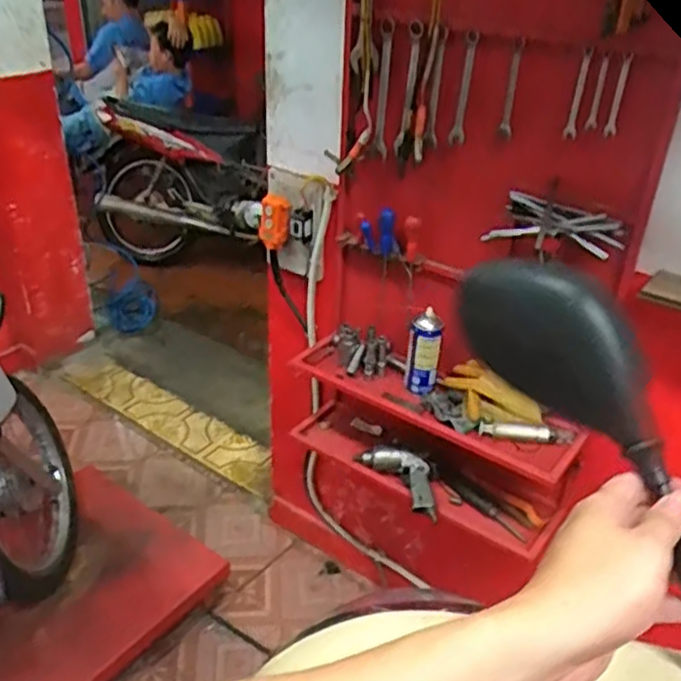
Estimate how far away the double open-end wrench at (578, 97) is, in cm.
109.3
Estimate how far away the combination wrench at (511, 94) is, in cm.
114.0
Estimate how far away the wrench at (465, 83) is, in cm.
119.3
